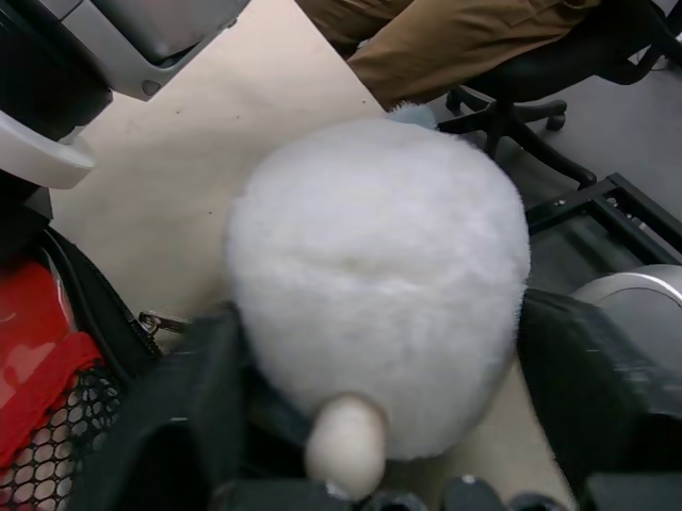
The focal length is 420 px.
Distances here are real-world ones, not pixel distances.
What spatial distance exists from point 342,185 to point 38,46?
0.074 meters

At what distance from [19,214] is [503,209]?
120 millimetres

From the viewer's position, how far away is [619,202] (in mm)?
1018

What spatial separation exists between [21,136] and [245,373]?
73 millimetres

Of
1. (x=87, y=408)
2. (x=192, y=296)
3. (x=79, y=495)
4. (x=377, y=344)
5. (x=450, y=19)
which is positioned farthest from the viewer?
(x=450, y=19)

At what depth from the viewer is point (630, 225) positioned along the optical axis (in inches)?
38.56

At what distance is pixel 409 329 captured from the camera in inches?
3.02

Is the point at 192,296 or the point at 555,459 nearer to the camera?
the point at 555,459

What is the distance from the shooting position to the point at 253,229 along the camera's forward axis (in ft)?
0.276

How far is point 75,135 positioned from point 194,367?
8.1 centimetres

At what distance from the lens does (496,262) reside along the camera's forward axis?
8.2 cm

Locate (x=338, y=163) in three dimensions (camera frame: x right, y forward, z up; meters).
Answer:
(-0.001, 0.087, 0.020)

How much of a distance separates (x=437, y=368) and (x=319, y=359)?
2.2 cm

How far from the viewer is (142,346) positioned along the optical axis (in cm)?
12.5

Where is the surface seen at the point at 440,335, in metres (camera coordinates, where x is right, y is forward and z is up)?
(0.018, 0.078, -0.014)

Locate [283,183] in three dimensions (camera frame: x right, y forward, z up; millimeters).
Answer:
(-12, 88, 16)

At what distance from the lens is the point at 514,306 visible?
86 millimetres

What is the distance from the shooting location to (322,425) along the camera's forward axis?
0.074m

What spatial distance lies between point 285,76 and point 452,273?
21.2cm

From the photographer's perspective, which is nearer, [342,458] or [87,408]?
[342,458]

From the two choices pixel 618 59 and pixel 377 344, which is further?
pixel 618 59

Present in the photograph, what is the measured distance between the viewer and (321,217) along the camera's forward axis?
80mm

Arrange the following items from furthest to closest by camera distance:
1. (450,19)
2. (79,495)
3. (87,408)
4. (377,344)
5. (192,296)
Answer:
1. (450,19)
2. (192,296)
3. (87,408)
4. (377,344)
5. (79,495)
